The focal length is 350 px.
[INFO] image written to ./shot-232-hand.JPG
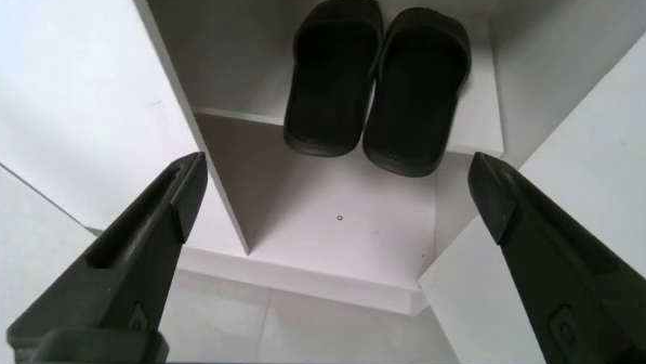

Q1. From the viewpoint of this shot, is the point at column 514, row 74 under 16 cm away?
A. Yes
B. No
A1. B. No

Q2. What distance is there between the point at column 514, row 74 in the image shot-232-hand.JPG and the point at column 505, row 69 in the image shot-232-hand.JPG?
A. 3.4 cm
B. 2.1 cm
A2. B. 2.1 cm

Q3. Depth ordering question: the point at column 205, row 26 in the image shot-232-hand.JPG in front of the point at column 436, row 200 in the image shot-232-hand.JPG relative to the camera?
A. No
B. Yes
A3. B. Yes

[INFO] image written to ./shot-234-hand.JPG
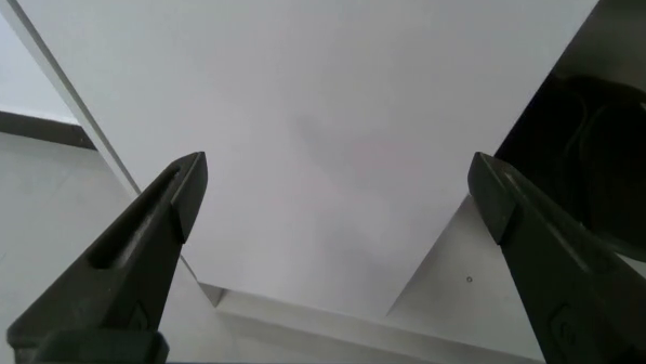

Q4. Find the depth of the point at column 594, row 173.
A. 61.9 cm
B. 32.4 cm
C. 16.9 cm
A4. B. 32.4 cm

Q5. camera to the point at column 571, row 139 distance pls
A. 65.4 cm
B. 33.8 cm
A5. B. 33.8 cm

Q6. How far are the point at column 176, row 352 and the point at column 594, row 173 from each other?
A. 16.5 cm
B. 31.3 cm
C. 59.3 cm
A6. C. 59.3 cm

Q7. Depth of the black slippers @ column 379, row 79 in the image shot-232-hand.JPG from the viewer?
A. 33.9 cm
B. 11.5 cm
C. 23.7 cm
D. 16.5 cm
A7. A. 33.9 cm

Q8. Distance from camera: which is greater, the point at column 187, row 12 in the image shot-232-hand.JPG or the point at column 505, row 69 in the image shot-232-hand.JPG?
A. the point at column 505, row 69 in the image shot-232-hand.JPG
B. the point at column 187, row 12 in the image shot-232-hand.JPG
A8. B. the point at column 187, row 12 in the image shot-232-hand.JPG

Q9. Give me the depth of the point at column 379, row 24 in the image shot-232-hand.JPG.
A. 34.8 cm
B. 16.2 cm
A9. A. 34.8 cm

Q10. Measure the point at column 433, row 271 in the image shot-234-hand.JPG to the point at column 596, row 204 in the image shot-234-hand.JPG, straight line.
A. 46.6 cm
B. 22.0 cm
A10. B. 22.0 cm

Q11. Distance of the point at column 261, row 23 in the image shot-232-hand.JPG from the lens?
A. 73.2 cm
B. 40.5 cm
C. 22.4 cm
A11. B. 40.5 cm

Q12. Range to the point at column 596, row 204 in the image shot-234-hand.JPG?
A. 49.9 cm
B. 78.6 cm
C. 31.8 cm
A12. C. 31.8 cm

